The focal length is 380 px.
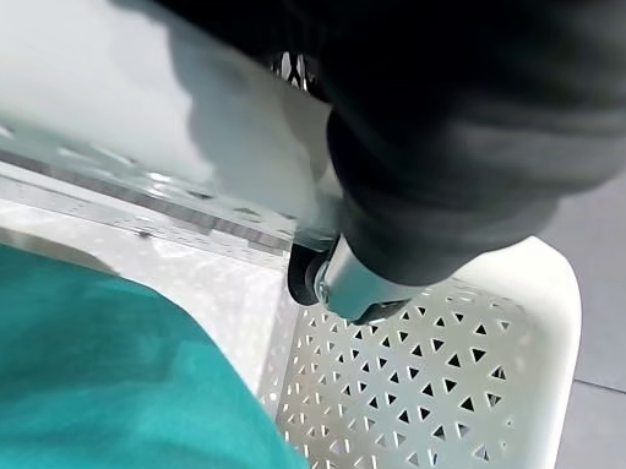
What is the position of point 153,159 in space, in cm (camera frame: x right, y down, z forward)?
(-2.7, -1.3, 6.7)

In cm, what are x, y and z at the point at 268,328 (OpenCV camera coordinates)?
(-2.8, 6.1, 24.0)

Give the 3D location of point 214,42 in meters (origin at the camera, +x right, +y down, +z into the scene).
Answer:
(-0.016, -0.031, 0.064)

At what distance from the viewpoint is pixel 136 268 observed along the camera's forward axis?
187 millimetres

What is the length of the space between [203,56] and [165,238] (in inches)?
5.67

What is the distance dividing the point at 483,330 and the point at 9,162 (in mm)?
181

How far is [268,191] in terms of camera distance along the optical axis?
0.259 ft

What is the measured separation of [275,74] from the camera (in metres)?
0.071

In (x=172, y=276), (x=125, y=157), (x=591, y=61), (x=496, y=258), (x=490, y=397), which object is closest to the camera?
(x=591, y=61)

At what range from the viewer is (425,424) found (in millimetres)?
178

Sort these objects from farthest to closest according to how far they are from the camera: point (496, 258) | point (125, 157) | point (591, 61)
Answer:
point (496, 258) → point (125, 157) → point (591, 61)

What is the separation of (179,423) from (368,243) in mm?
68

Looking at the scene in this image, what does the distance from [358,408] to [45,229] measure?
0.577 feet

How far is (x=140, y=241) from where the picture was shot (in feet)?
0.610

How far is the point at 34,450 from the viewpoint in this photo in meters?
0.078

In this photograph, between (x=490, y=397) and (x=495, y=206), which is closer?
(x=495, y=206)

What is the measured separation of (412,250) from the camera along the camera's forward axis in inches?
2.85

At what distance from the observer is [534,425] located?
145 millimetres

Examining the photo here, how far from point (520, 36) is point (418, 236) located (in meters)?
0.034

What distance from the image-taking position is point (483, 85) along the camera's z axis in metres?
0.047

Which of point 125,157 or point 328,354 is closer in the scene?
point 125,157

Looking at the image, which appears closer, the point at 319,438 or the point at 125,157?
the point at 125,157
